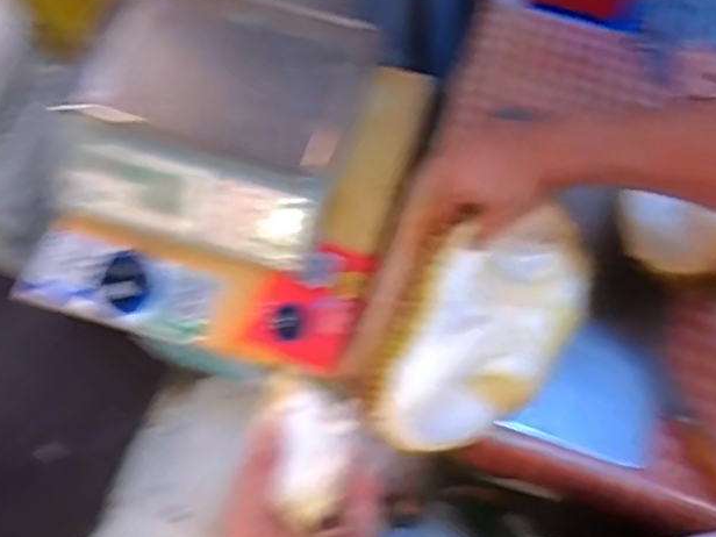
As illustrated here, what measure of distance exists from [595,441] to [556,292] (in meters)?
0.148

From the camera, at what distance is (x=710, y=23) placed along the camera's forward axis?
0.777 meters

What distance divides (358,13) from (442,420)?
69.0 centimetres

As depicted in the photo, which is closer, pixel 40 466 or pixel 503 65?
pixel 503 65

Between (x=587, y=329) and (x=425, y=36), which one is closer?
(x=587, y=329)

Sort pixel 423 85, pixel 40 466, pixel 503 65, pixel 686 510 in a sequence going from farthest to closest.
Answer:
pixel 40 466, pixel 423 85, pixel 503 65, pixel 686 510

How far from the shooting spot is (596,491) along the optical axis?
0.627m

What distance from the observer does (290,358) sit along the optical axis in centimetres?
83.0

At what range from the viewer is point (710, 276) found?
538mm

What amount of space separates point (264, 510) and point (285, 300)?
49.2cm

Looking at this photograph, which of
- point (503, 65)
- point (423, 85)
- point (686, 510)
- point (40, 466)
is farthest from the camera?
point (40, 466)

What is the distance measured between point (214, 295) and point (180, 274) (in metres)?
0.053

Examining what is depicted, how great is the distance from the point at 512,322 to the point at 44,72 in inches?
41.28

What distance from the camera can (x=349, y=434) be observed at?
39.8 cm

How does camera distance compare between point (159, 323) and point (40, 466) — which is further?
point (40, 466)

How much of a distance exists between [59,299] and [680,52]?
2.649 feet

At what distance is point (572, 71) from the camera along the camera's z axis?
2.546ft

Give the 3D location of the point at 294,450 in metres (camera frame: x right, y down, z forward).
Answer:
(-0.035, 0.102, 0.387)

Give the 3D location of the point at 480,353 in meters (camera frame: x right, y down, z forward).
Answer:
(0.102, 0.071, 0.552)

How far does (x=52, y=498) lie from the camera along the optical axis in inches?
53.93

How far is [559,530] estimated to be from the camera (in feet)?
3.133

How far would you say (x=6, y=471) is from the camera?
135.2 centimetres

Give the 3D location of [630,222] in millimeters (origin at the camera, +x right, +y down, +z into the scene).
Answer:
(250, -42, 590)
